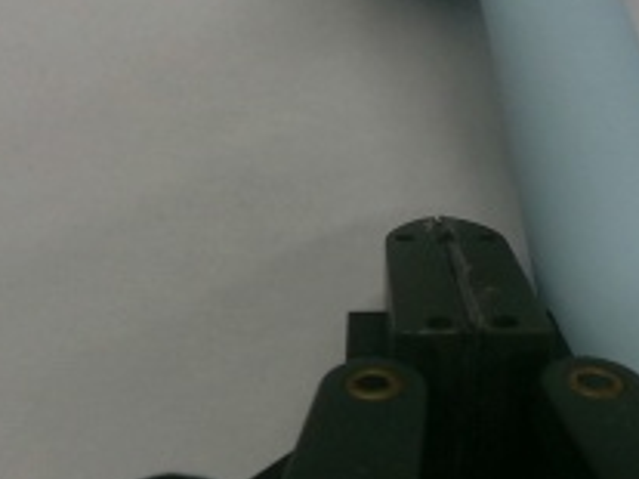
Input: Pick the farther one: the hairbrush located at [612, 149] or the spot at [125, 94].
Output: The spot at [125, 94]
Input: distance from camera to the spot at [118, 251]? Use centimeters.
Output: 12.9 cm
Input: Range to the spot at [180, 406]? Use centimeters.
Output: 11.9 cm
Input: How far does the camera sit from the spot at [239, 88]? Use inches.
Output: 5.4 in
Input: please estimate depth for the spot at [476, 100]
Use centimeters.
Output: 12.9 cm
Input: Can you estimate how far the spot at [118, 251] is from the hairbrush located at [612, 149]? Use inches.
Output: 3.5 in
